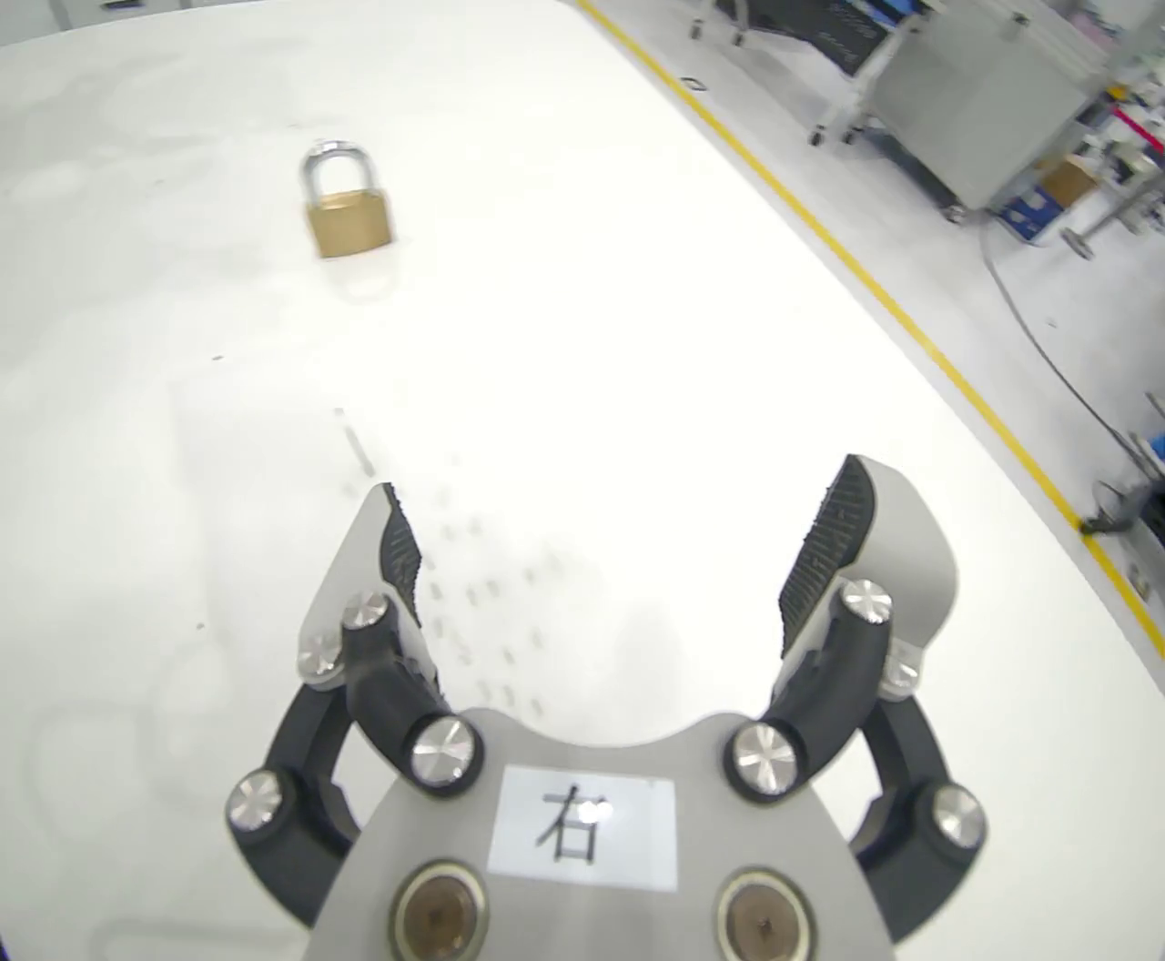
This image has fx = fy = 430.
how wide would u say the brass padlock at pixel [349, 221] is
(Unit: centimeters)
It measures about 4.0 cm.
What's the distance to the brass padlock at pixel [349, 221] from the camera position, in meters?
I'd estimate 0.238 m.
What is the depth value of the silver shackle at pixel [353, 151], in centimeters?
Maybe 21.3 cm.
